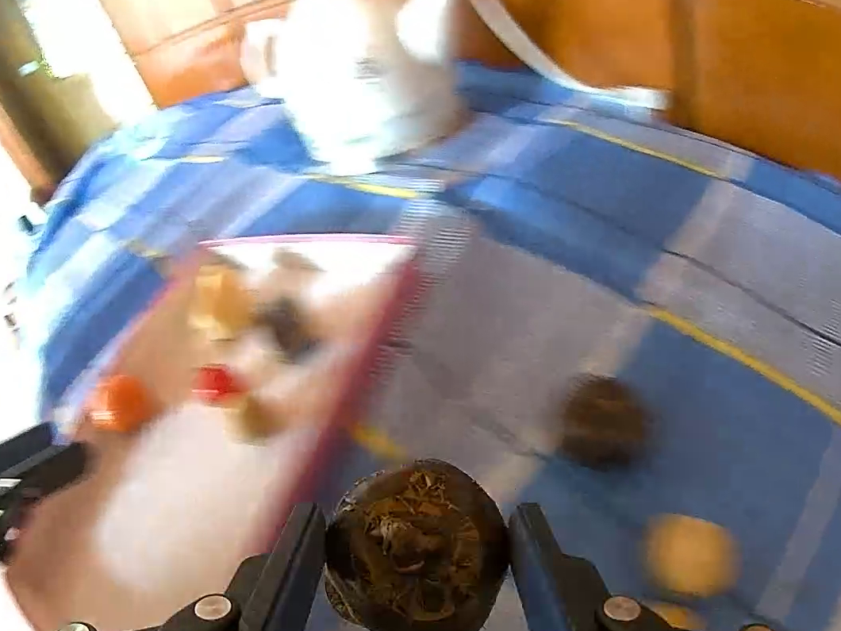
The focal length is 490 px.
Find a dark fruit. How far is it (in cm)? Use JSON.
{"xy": [415, 540], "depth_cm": 10.5}
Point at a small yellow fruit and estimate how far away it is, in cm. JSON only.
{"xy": [693, 558], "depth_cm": 14.9}
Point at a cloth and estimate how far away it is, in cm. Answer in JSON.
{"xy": [719, 307], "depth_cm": 23.0}
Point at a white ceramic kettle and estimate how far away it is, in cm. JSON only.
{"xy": [357, 63], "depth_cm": 32.2}
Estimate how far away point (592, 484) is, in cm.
20.0
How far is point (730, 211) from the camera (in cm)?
26.6
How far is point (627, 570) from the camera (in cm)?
17.5
